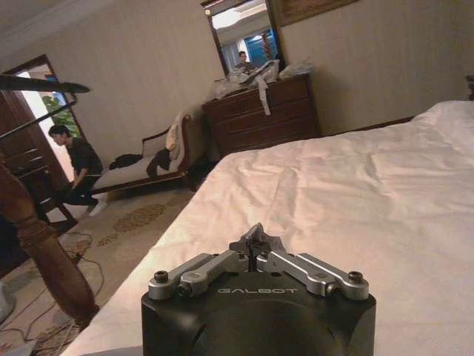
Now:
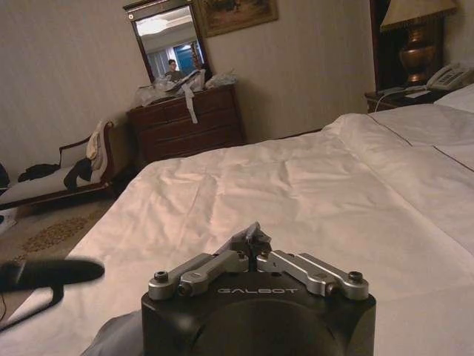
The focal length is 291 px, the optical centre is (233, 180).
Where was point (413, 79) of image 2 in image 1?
out of view
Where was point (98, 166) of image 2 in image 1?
[175, 156]
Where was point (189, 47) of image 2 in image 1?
[260, 37]
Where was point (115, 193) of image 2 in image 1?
[191, 182]
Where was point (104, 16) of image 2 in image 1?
[183, 14]
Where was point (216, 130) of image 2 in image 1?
[289, 121]
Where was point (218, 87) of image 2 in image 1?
[292, 77]
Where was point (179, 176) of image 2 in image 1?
[257, 168]
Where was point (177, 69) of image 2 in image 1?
[247, 60]
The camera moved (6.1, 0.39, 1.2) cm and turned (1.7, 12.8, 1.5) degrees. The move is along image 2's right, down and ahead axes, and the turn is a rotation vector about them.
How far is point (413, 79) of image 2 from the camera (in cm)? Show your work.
In image 1: out of view, so can't triangulate
Depth by eye ~ 210.2 cm
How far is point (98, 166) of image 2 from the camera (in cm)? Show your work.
In image 1: (175, 156)
Lens distortion: small
Without the rotation = (175, 156) rotated by (-1.7, -12.8, -1.5) degrees = (103, 166)
Disparity in x = 103 - 98 = 5 px, too small to triangulate
Depth by eye ~ 308.5 cm
